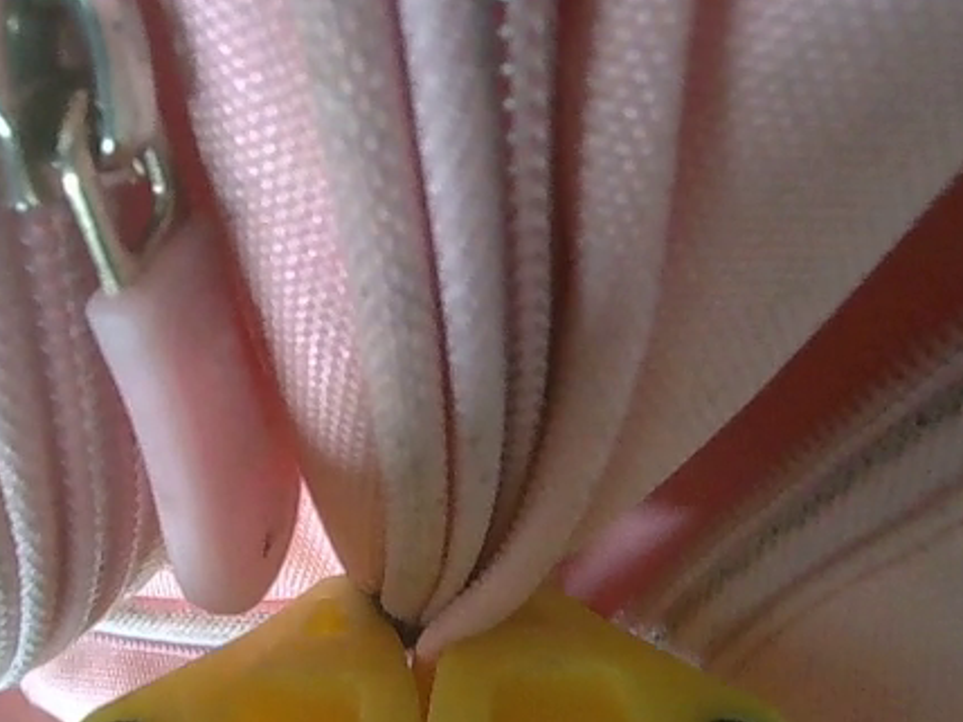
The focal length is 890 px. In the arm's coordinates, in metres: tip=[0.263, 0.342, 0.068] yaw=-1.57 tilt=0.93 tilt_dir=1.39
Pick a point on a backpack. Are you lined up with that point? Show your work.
Backpack: at (570, 160)
Going straight down, the gripper lands at: (569, 550)
Gap right in the image ≈ 0.018 m
Gap up in the image ≈ 0.051 m
Image right, in the arm's axes = (cos(yaw), sin(yaw)) = (cos(-1.57), sin(-1.57)) = (0.001, -1.000)
Image up, in the arm's axes = (-sin(yaw), cos(yaw)) = (1.000, 0.001)
Move = gap right × image right + gap up × image up = 0.018 × (0.001, -1.000) + 0.051 × (1.000, 0.001) = (0.051, -0.018) m
New position = tip + move = (0.263, 0.342) + (0.051, -0.018) = (0.314, 0.324) m
Distance to move = √(0.051² + (-0.018)²) = 0.054 m
Lined up (within 0.02 m)? 0.054 ≥ 0.02, so no
